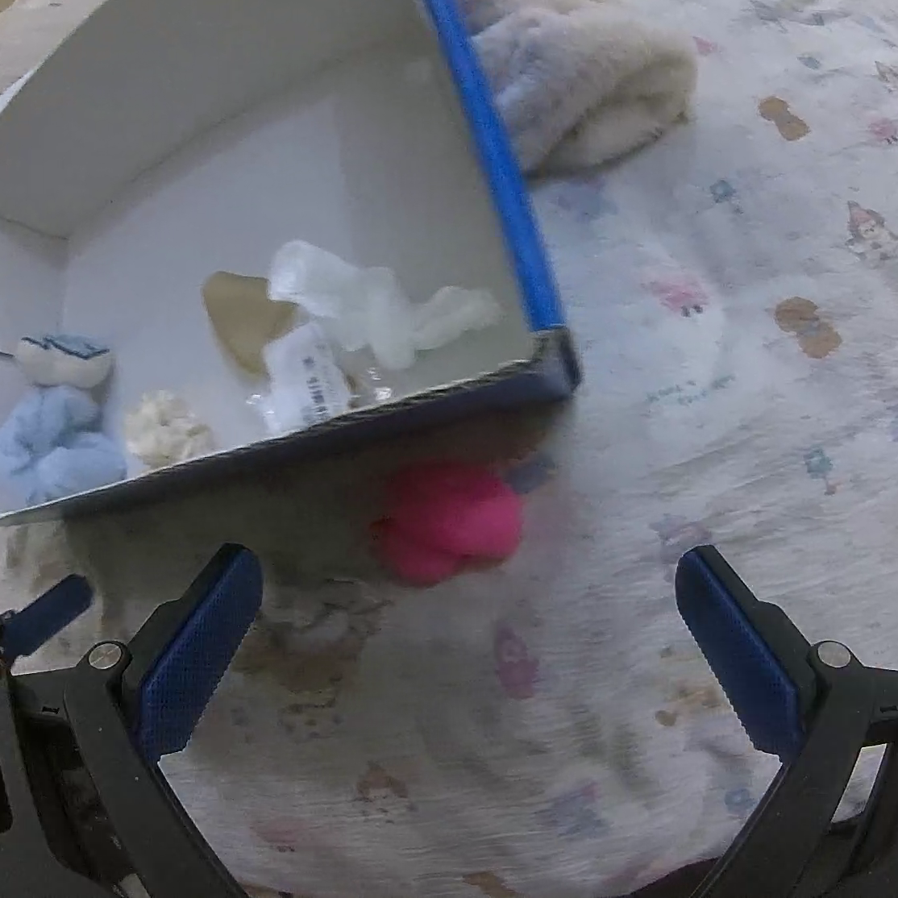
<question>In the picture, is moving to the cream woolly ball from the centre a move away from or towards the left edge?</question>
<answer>Towards.</answer>
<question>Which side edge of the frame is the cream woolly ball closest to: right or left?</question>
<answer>Left.</answer>
